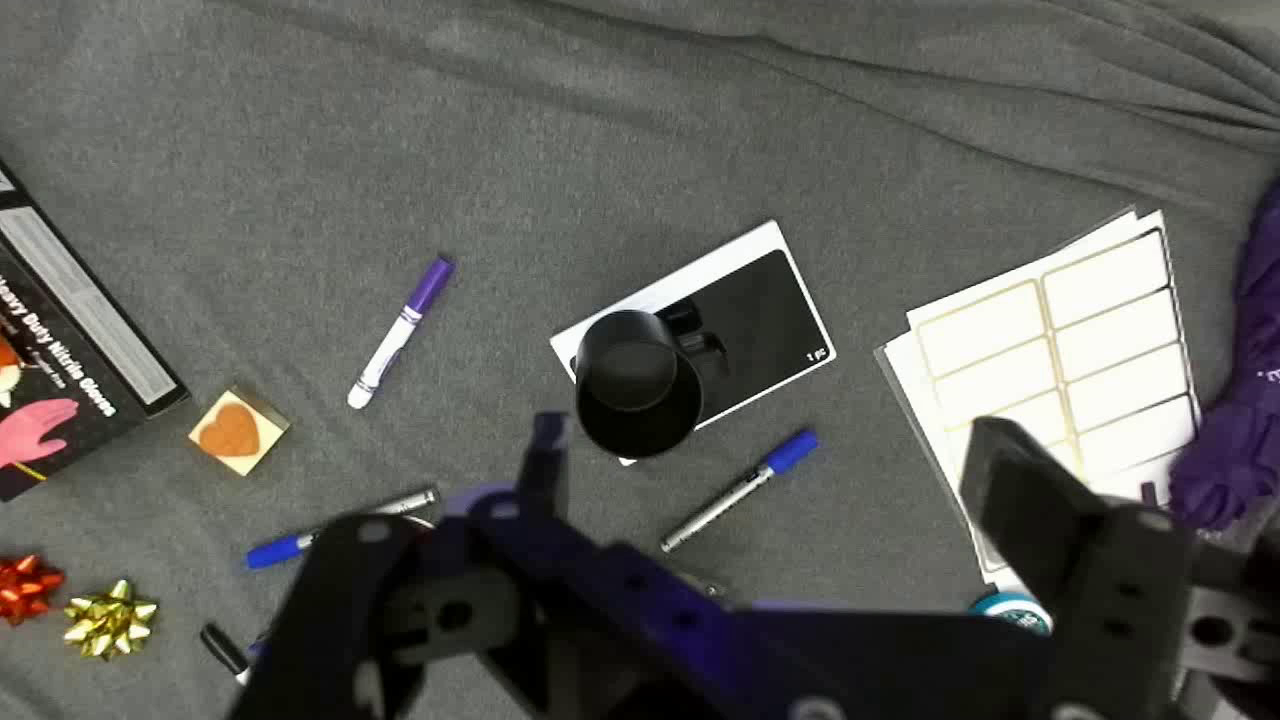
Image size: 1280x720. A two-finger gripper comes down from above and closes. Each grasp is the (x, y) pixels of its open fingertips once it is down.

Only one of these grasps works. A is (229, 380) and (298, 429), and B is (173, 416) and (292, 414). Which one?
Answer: A

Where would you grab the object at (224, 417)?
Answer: [[208, 458], [280, 388]]

